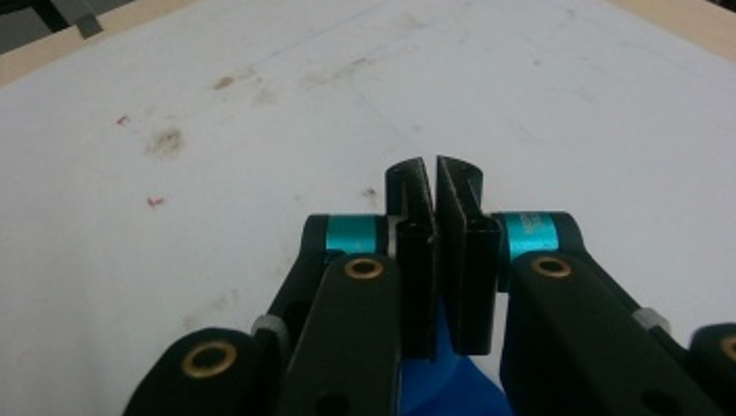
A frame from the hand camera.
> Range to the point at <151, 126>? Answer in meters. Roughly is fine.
Depth: 0.33 m.
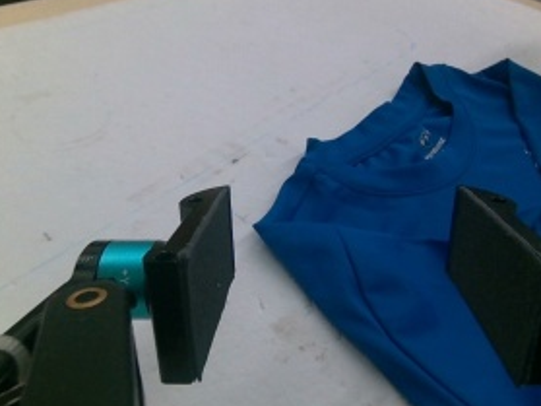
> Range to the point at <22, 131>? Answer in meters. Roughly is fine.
Depth: 0.24 m.
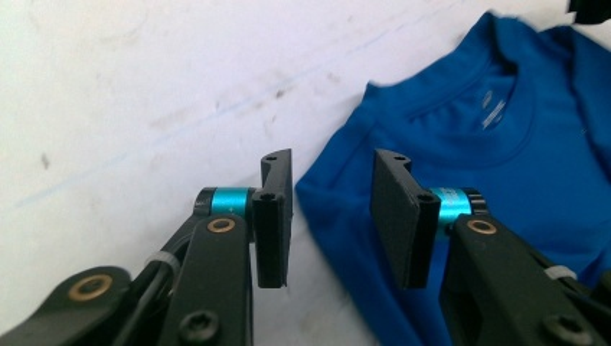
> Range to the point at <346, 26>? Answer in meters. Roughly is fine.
Depth: 0.19 m.
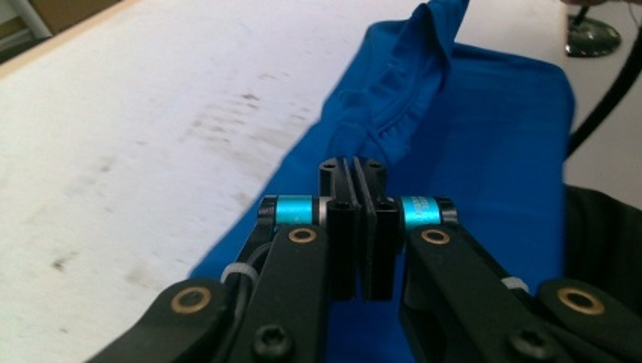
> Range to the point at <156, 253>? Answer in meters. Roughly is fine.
Depth: 0.20 m.
